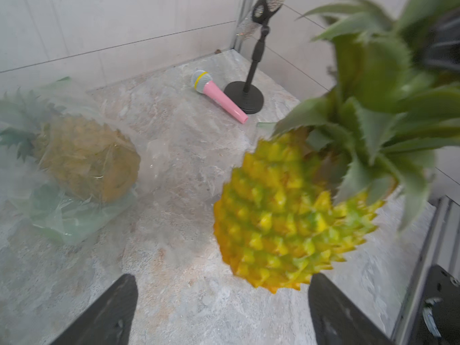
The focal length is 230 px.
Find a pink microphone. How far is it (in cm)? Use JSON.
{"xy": [203, 84], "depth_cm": 56.3}
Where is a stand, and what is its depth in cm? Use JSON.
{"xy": [244, 94], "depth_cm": 59.9}
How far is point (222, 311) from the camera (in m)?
0.32
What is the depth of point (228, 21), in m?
0.70
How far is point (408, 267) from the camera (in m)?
0.42
